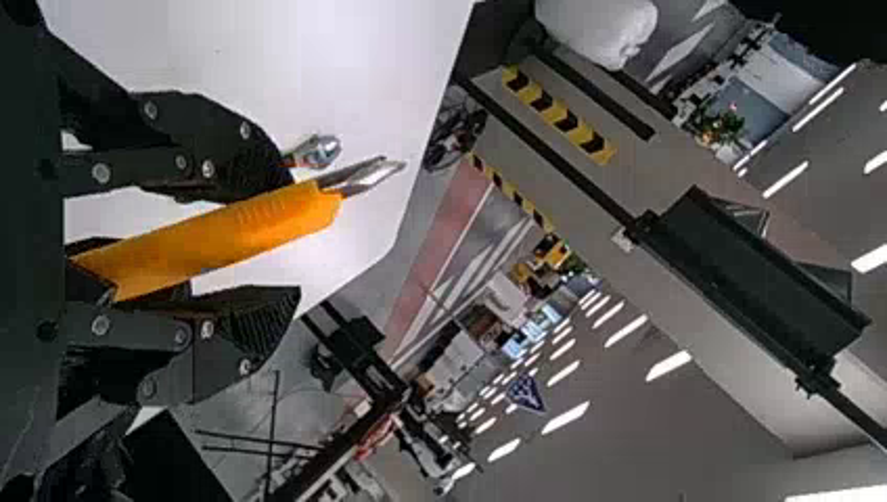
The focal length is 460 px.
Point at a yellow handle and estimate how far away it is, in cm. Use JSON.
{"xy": [195, 245], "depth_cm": 16.0}
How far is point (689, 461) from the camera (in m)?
3.418
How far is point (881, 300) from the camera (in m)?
2.419
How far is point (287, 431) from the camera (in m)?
5.384
